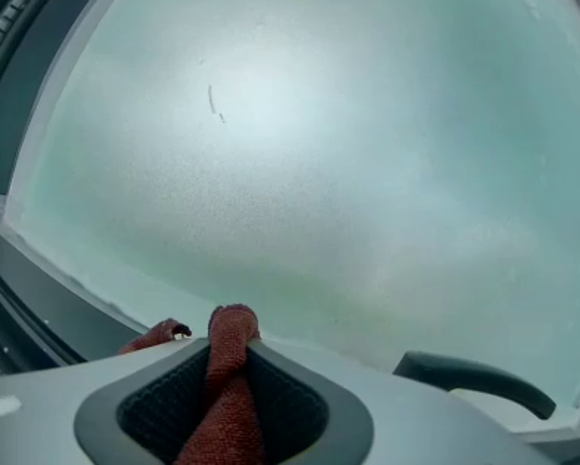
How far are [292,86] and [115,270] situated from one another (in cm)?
17.2

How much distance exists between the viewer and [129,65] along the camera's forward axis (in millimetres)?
127

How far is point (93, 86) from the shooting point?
12.6cm

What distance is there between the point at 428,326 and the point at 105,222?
22.3 cm

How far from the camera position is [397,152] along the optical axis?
0.129 meters

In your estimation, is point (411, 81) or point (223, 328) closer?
point (223, 328)

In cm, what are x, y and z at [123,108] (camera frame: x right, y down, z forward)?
(-12.2, -9.9, 12.6)

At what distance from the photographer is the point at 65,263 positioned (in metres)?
0.120

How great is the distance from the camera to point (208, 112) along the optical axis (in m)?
0.127

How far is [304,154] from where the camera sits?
0.127m

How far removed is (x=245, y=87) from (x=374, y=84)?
8.2 cm

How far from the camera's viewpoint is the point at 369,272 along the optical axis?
125 mm

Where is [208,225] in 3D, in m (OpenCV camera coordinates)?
(-0.047, -0.004, 0.124)

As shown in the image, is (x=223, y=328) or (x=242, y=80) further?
(x=242, y=80)

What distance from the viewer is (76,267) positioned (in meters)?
0.121

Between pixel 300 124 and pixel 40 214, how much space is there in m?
0.233

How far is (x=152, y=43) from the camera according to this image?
129mm

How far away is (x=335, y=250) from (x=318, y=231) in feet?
0.047

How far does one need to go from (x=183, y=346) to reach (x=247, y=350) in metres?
0.029

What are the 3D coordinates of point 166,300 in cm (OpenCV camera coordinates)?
(-7.6, 4.4, 12.1)
